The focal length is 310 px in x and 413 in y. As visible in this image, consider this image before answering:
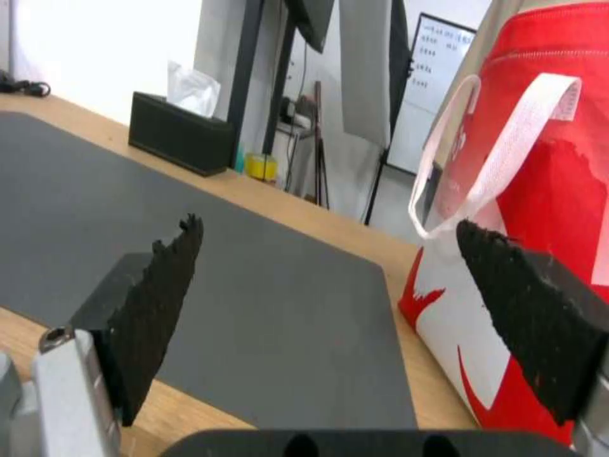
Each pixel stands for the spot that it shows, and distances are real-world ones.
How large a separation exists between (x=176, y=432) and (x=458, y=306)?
0.30 metres

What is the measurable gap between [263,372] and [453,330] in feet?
0.71

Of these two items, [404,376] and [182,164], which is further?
[182,164]

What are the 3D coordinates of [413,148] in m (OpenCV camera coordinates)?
(0.947, -0.538, 2.701)

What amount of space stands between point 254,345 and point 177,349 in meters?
0.08

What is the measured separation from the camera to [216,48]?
940 millimetres

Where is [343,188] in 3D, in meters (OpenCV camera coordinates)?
(0.369, -0.303, 3.012)

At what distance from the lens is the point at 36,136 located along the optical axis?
52.9 centimetres

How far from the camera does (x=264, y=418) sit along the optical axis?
275 millimetres

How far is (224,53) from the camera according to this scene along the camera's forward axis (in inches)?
38.82

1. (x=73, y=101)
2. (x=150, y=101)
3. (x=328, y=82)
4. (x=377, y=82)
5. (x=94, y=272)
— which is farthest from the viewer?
(x=328, y=82)

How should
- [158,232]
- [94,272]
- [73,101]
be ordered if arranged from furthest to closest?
[73,101] > [158,232] > [94,272]

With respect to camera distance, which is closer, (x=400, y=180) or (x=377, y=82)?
(x=377, y=82)

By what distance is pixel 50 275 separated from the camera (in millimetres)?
309

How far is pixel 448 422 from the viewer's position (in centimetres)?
33.6

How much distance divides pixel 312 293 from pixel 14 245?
1.163 ft

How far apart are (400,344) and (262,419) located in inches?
9.29

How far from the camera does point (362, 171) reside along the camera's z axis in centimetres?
293.4

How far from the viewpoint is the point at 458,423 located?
1.120 feet

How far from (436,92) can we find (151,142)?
7.558 feet

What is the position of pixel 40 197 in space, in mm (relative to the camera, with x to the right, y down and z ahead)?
(-350, -32, 401)

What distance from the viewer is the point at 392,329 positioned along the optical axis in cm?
46.5

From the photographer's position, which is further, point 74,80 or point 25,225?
point 74,80
